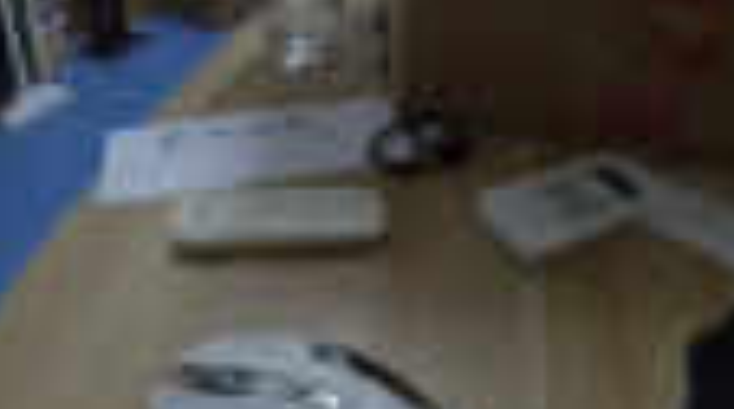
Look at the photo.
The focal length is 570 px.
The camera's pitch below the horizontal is 39 degrees.
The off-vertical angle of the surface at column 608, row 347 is 90 degrees.
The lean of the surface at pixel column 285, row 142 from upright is 89 degrees.
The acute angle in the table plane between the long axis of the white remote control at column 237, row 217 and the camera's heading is 83 degrees.
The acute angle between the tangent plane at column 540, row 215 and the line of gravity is 88 degrees.
